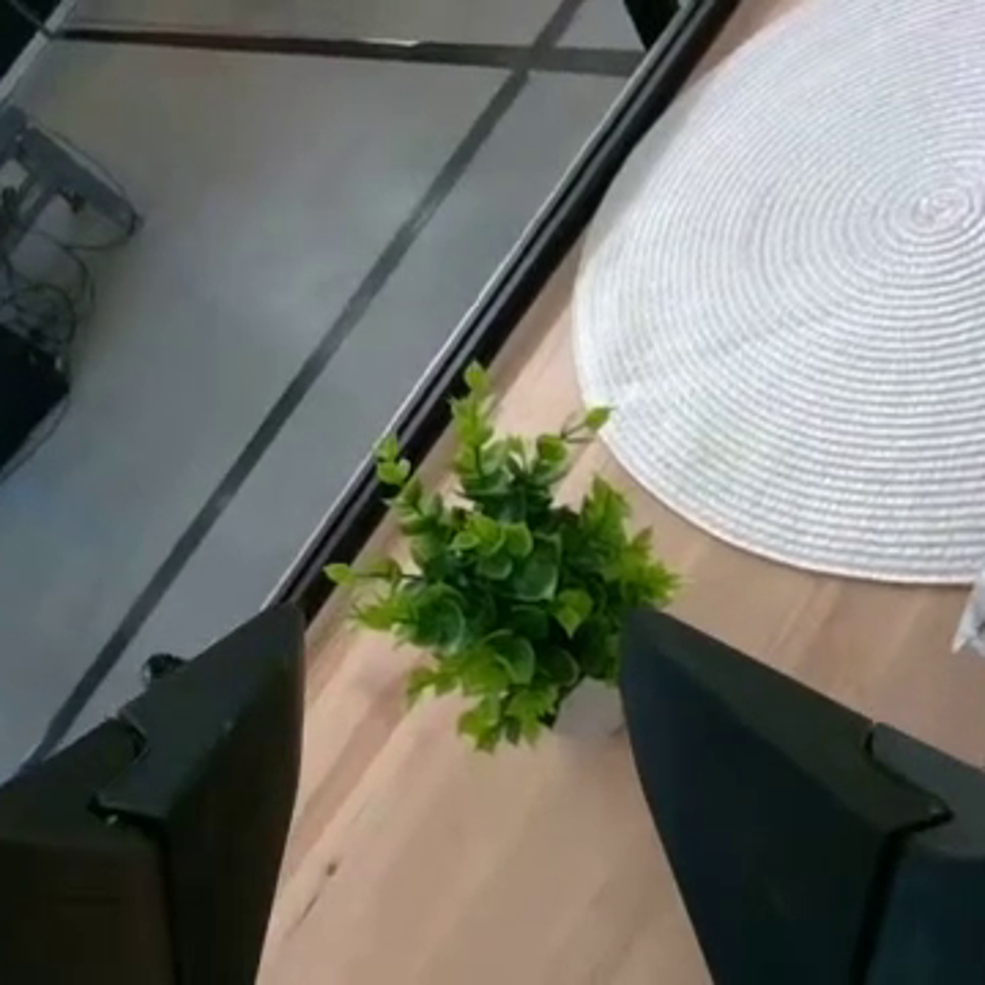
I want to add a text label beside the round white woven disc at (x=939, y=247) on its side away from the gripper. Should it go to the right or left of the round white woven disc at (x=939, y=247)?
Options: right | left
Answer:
right
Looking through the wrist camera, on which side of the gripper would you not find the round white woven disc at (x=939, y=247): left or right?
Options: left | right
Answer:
left
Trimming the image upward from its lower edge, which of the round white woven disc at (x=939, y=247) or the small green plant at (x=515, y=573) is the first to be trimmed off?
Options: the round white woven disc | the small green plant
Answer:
the small green plant
